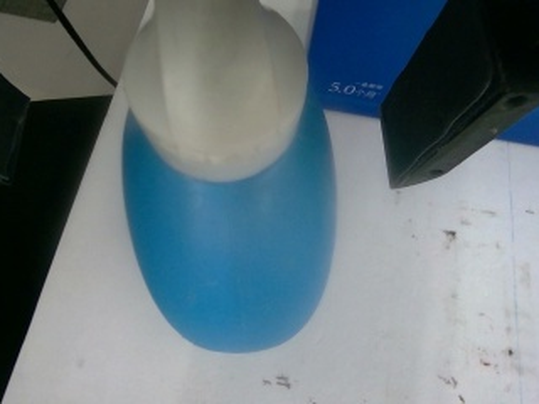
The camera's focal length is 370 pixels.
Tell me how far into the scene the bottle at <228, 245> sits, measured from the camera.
77 millimetres
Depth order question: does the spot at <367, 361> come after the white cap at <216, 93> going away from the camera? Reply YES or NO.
YES
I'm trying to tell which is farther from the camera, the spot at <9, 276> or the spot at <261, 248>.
the spot at <9, 276>
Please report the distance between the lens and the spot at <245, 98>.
56 millimetres
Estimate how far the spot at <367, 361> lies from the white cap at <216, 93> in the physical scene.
215 millimetres
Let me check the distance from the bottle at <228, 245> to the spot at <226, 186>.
13 millimetres
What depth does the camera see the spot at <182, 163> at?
67 millimetres
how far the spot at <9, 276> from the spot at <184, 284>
366 millimetres
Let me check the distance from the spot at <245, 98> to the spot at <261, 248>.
35 millimetres
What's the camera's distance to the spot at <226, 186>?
73 millimetres
